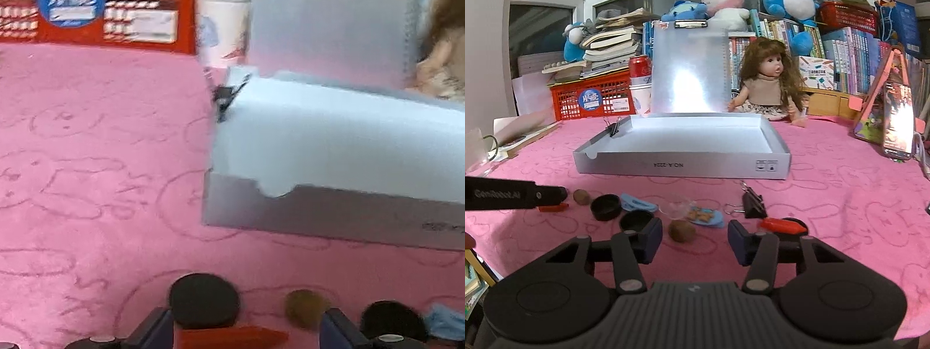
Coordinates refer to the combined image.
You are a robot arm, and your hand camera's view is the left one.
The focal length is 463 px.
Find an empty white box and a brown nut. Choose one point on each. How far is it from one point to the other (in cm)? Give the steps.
Empty white box: pixel (376, 144), depth ≈ 39.4 cm
Brown nut: pixel (305, 308), depth ≈ 20.4 cm
Difference across the image ≈ 13.3 cm
Depth difference = 39.4 - 20.4 = 19.0 cm
Distance = sqrt(difference across the image^2 + depth difference^2) = sqrt(13.3^2 + 19.0^2) = 23.2 cm
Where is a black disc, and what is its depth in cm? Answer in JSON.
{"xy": [205, 300], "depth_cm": 20.5}
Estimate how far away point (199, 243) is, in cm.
25.2
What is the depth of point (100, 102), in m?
0.41
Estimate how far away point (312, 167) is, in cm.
34.2
